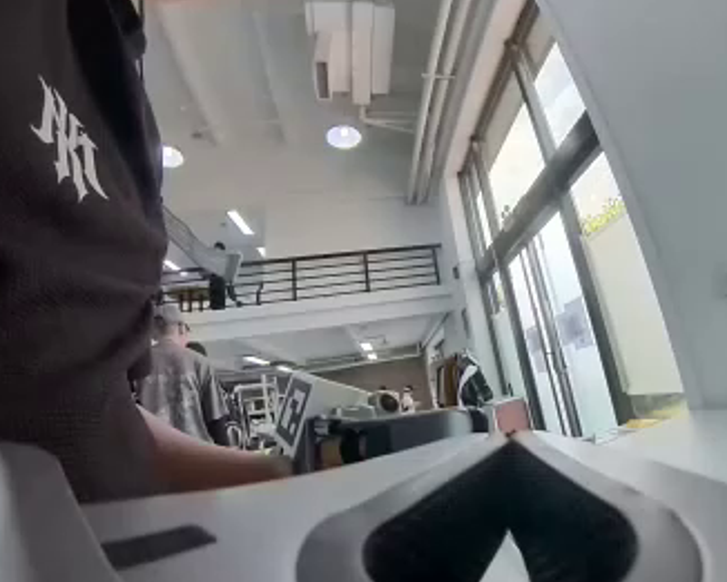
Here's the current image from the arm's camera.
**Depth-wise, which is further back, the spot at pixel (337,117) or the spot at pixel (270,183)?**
the spot at pixel (270,183)

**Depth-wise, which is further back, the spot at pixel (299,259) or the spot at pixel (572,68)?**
the spot at pixel (299,259)

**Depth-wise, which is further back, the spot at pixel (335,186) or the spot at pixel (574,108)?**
the spot at pixel (335,186)

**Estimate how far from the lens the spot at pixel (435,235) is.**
~6.51 m

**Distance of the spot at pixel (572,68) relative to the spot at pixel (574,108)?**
~0.77 m

